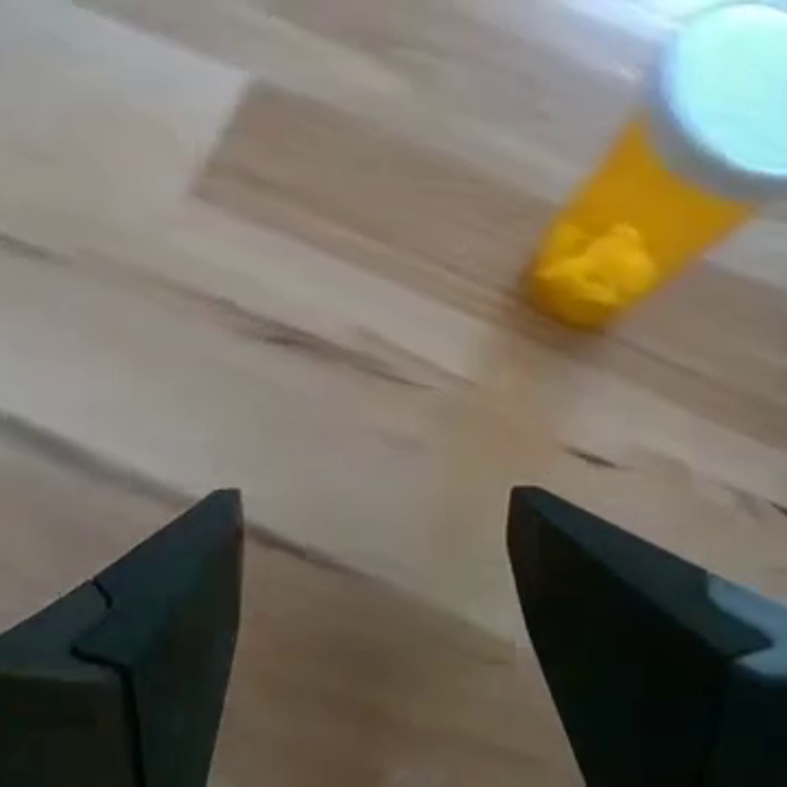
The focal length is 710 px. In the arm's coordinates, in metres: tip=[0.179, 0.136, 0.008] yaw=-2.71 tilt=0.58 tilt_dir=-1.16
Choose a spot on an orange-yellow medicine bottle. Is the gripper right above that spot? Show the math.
Orange-yellow medicine bottle: pixel (750, 123)
Where the gripper would land: (373, 522)
Error right in the image ~ 0.043 m
Error up in the image ~ 0.045 m
Image right, in the arm's axes = (cos(yaw), sin(yaw)) = (cos(-2.71), sin(-2.71)) = (-0.908, -0.418)
Image up, in the arm's axes = (-sin(yaw), cos(yaw)) = (0.418, -0.908)
Move = error right * image right + error up * image up = 0.043 * (-0.908, -0.418) + 0.045 * (0.418, -0.908) = (-0.020, -0.059) m
Target = tip + move = (0.179, 0.136) + (-0.020, -0.059) = (0.159, 0.077) m
Length of the move = sqrt((-0.020)**2 + (-0.059)**2) = 0.062 m
Lined up (within 0.02 m)? 0.062 >= 0.02, so no
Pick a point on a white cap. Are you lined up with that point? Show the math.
White cap: pixel (759, 79)
Where the gripper would land: (373, 522)
Error right in the image ~ 0.045 m
Error up in the image ~ 0.052 m
Image right, in the arm's axes = (cos(yaw), sin(yaw)) = (cos(-2.71), sin(-2.71)) = (-0.908, -0.418)
Image up, in the arm's axes = (-sin(yaw), cos(yaw)) = (0.418, -0.908)
Move = error right * image right + error up * image up = 0.045 * (-0.908, -0.418) + 0.052 * (0.418, -0.908) = (-0.019, -0.066) m
Target = tip + move = (0.179, 0.136) + (-0.019, -0.066) = (0.160, 0.070) m
Length of the move = sqrt((-0.019)**2 + (-0.066)**2) = 0.069 m
Lined up (within 0.02 m)? 0.069 >= 0.02, so no
